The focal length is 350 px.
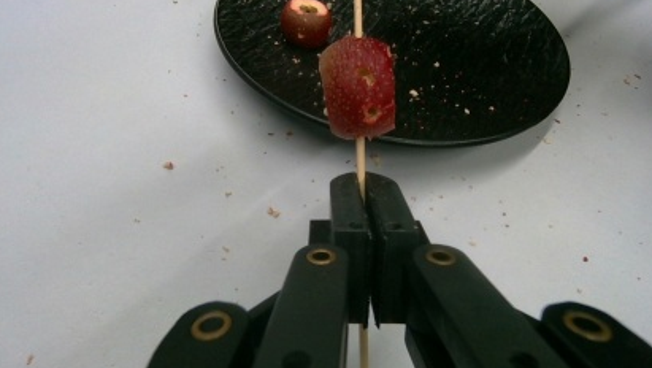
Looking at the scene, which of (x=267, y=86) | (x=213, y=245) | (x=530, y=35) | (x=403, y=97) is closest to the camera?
(x=213, y=245)

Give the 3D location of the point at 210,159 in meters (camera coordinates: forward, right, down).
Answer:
(0.163, -0.055, -0.012)

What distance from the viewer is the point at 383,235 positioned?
0.07 m

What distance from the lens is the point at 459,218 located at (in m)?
0.15

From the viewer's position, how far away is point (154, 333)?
0.12 meters

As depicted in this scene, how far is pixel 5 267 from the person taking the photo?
12.7cm

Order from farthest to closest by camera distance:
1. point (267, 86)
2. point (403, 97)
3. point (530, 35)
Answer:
point (530, 35), point (403, 97), point (267, 86)

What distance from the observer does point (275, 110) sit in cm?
18.4

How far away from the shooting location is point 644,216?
0.16m

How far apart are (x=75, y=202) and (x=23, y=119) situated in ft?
0.20

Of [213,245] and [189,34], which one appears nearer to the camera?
[213,245]

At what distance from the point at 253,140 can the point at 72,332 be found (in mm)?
104

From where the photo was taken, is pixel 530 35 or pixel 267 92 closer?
pixel 267 92

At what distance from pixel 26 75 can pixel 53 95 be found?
0.03m

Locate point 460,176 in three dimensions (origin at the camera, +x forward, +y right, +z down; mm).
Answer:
(169, 66, -4)

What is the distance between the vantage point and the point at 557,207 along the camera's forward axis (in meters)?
0.16

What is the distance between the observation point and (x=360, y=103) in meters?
0.08

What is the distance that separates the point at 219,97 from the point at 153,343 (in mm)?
123

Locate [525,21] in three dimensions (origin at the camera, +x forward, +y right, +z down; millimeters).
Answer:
(223, 131, -107)

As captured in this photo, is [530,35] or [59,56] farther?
[530,35]

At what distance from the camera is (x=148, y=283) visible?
0.13 metres

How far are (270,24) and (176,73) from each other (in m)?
0.06

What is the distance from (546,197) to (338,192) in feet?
0.42
